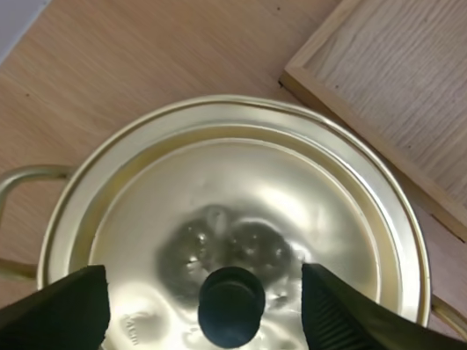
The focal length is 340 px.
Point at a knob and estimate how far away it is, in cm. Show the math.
Pixel: (230, 306)
Endpoints: (231, 266), (231, 348)
Size in pixels = 348 - 266 = 82 px
Physical size ≈ 3.1 cm
Distance = focal length * physical size / size in pixels = 340 * 3.1 / 82 = 12.9 cm
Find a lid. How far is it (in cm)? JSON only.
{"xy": [244, 193], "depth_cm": 14.9}
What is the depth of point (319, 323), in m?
0.099
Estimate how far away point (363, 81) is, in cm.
20.9
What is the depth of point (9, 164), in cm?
22.3
